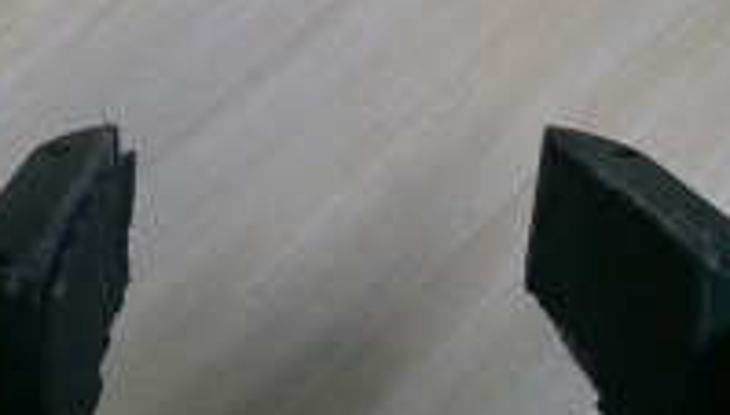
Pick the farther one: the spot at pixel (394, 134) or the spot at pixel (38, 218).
the spot at pixel (394, 134)

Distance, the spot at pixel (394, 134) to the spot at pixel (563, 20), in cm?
4.3cm

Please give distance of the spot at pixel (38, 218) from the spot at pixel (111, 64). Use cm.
7.3cm

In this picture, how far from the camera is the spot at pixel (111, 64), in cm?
13.9cm

